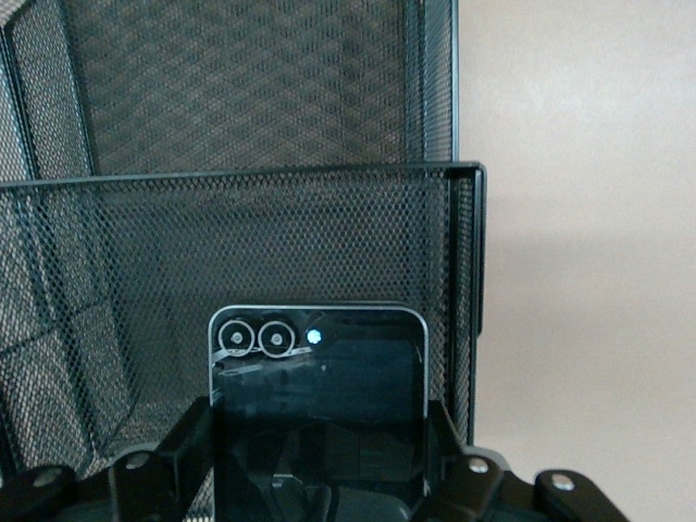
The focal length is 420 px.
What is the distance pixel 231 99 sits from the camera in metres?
0.307

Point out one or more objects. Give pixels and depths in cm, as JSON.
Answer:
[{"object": "folded black phone", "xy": [318, 396], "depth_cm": 14.1}]

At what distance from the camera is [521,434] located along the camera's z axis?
0.390 m

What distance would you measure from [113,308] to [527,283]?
1.114ft

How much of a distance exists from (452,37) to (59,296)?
0.904ft

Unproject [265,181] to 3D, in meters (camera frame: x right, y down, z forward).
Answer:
(-0.038, -0.036, 0.187)

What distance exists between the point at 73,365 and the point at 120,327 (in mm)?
59

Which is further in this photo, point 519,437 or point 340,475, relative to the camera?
point 519,437

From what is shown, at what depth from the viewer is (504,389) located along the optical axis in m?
0.379

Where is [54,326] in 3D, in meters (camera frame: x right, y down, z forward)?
(-0.186, 0.040, 0.262)

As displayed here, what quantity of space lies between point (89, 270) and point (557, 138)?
0.369 metres

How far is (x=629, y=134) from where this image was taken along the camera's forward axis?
0.334 meters

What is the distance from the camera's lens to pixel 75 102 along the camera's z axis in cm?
29.6

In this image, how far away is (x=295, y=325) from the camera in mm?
141

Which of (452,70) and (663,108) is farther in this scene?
(663,108)

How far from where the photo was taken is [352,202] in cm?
24.4

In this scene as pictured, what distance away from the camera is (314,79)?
0.308 metres

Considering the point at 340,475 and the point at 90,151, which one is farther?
the point at 90,151
